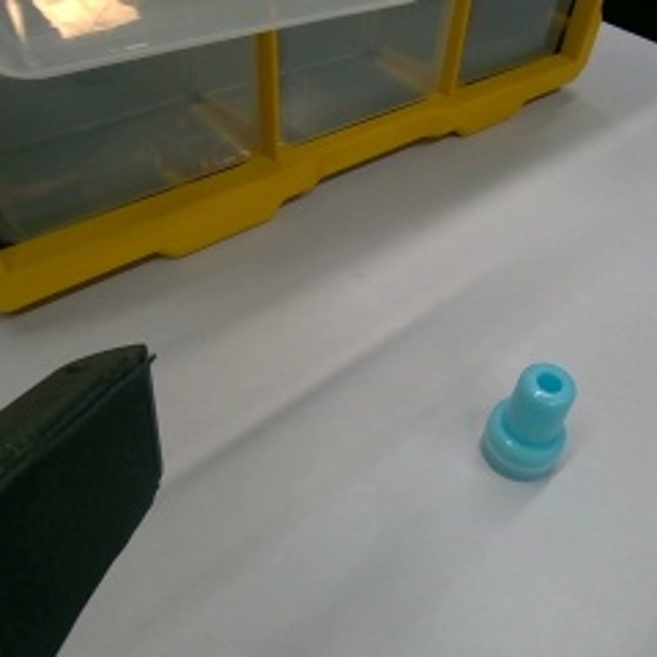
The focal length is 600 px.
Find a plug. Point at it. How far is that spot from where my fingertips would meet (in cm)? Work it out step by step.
Where the fingertips would meet: at (431, 368), depth ≈ 11.4 cm
Plug: at (532, 422), depth ≈ 18.4 cm
Ahead = object depth - fingertip depth = 18.4 - 11.4 = 7.0 cm
Right of the fingertips ≈ 3.7 cm
Down from the fingertips ≈ 2.2 cm
Straight-line distance = √(ahead² + right² + down²) = √(7.0² + 3.7² + 2.2²) = 8.2 cm
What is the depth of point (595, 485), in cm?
20.0
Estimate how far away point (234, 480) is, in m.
0.19
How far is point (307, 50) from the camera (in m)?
0.25
